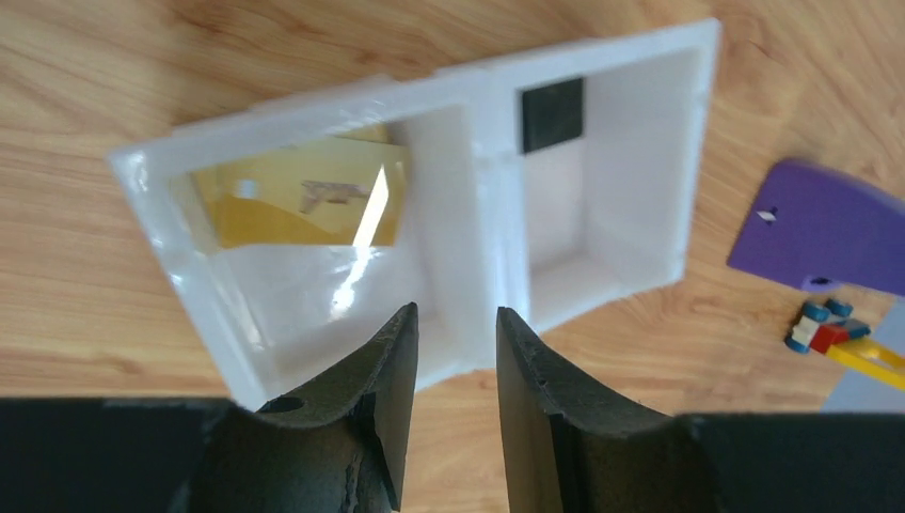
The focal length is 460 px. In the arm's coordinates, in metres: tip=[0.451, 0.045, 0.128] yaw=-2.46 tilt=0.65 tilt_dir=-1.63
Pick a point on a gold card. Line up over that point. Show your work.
Gold card: pixel (312, 192)
Spot straight below the gripper: (361, 215)
Error right in the image ~ -0.024 m
Error up in the image ~ 0.015 m
Image right, in the arm's axes = (cos(yaw), sin(yaw)) = (cos(-2.46), sin(-2.46)) = (-0.777, -0.630)
Image up, in the arm's axes = (-sin(yaw), cos(yaw)) = (0.630, -0.777)
Move = error right * image right + error up * image up = -0.024 * (-0.777, -0.630) + 0.015 * (0.630, -0.777) = (0.028, 0.003) m
New position = tip + move = (0.451, 0.045) + (0.028, 0.003) = (0.479, 0.048) m
Distance to move = sqrt(0.028**2 + 0.003**2) = 0.028 m
Lined up already (within 0.02 m)? 0.028 >= 0.02, so no
